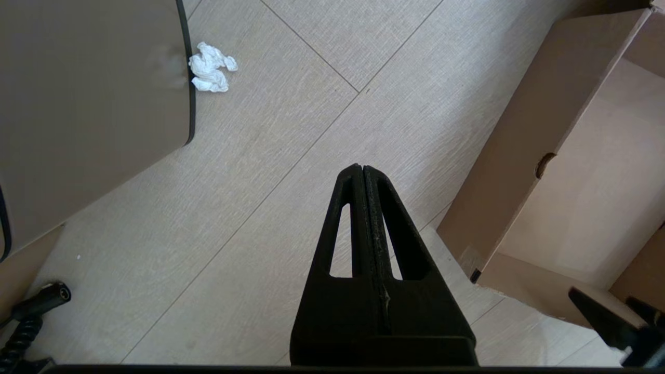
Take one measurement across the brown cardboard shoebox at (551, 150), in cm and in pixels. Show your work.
Real size ≈ 35.2 cm
Endpoints: (551, 29), (551, 315)
Apparent size = 315 − 29 = 286 px
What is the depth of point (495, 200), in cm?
40.6
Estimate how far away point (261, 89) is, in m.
0.43
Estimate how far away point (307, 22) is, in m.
0.40
